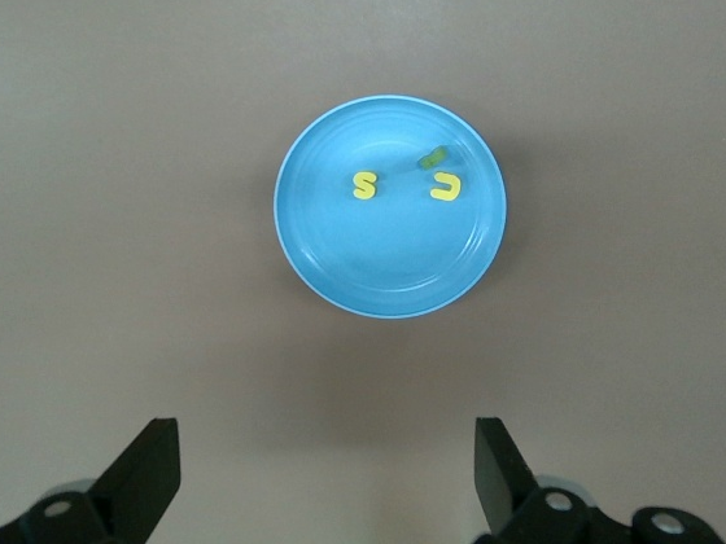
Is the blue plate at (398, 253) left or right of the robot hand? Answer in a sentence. Horizontally, the blue plate at (398, 253) is offset from the gripper to the right.
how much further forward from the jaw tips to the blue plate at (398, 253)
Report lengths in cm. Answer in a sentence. The gripper's remaining advance to be level with the blue plate at (398, 253) is 29.5 cm.
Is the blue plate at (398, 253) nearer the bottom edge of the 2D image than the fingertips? No.
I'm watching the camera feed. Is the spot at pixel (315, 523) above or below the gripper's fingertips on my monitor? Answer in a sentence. The spot at pixel (315, 523) appears below the gripper's fingertips in the image.
